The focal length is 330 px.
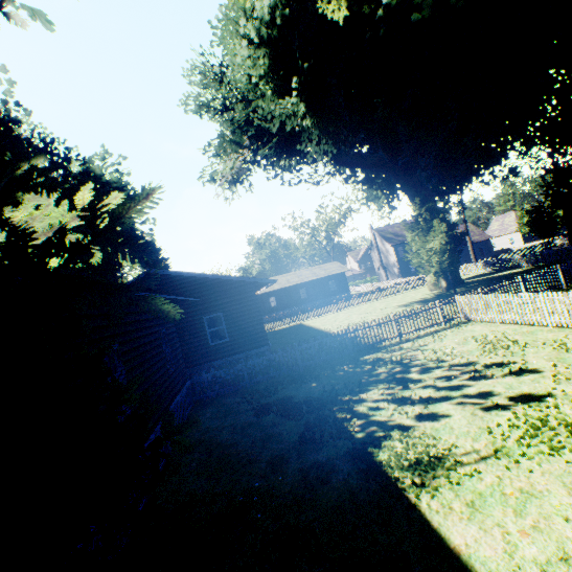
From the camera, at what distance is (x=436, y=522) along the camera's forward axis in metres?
4.89

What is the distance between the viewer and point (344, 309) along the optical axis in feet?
129

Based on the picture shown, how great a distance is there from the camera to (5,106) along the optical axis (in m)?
24.0

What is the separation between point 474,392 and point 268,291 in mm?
43464

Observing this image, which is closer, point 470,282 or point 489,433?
point 489,433

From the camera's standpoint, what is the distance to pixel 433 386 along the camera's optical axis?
31.8 ft

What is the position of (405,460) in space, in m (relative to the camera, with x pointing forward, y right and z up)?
(6.52, 2.28, -3.31)

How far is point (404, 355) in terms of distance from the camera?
538 inches

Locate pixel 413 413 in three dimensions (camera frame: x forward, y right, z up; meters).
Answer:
(8.39, 3.16, -3.14)

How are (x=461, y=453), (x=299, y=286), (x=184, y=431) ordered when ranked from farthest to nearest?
(x=299, y=286) > (x=461, y=453) > (x=184, y=431)

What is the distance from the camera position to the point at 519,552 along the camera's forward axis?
4.09 meters

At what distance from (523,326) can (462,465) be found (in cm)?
952

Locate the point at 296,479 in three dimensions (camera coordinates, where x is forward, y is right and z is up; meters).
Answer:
(6.99, 0.22, -3.89)

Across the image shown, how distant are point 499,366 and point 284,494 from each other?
23.6ft

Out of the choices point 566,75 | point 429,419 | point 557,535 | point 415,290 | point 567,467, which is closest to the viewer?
point 557,535

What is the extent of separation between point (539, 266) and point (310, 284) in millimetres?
30443

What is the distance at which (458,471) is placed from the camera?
19.1 feet

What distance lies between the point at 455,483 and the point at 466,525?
0.86 meters

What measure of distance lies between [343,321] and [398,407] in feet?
65.0

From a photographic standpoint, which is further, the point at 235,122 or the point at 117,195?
the point at 235,122

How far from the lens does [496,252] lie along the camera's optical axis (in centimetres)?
6566

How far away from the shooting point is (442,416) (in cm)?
781

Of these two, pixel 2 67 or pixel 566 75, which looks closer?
pixel 2 67
